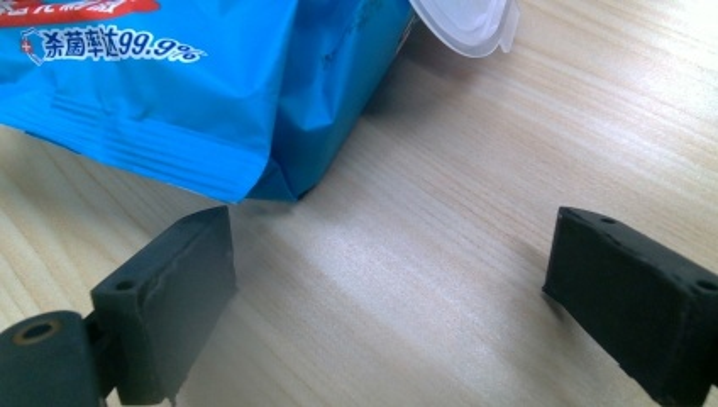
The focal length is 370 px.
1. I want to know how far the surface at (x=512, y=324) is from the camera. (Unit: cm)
Depth: 9.7 cm.
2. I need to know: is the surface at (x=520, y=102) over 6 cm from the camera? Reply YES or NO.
YES
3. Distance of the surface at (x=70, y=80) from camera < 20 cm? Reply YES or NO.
YES
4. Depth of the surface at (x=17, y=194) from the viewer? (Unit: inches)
The camera is 4.5 in from the surface at (x=17, y=194).
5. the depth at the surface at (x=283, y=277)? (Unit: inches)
4.0 in or so.
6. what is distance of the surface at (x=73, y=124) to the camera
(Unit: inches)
It's 3.4 in away.
